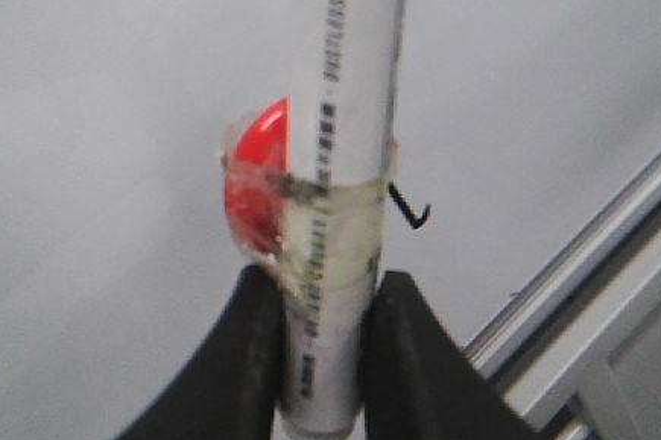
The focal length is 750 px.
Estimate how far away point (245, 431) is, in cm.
7.2
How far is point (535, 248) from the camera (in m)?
0.291
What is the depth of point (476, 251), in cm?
27.4
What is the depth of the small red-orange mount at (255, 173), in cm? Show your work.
True span ≈ 2.0 cm
Opposite edges: (246, 246), (263, 110)
Span in the image = √((263 − 246)² + (246 − 110)²) = 137 px
Distance from the camera = focal length × true span / span in the image = 750 × 2.0 / 137 = 10.9 cm
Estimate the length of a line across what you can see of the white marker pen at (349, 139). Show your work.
True span ≈ 1.3 cm
Opposite edges: (289, 137), (390, 142)
Span in the image = √((390 − 289)² + (142 − 137)²) = 101 px
